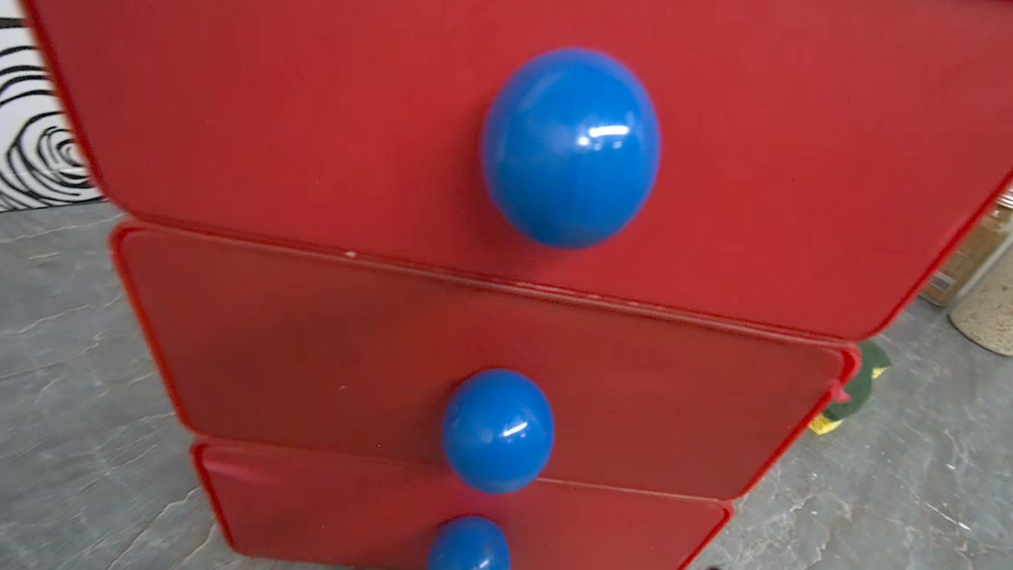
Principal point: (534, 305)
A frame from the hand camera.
xyz of the round blue knob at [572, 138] relative to the camera, in m, axes x right, y down, z forward. 0.006, -0.025, 0.073
